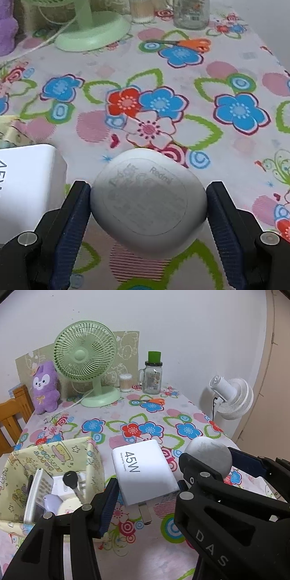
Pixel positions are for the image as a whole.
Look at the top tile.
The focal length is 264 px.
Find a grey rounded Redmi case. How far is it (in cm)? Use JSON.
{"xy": [149, 205], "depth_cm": 10.6}
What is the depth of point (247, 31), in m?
0.531
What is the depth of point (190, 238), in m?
0.102
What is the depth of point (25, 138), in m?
0.245
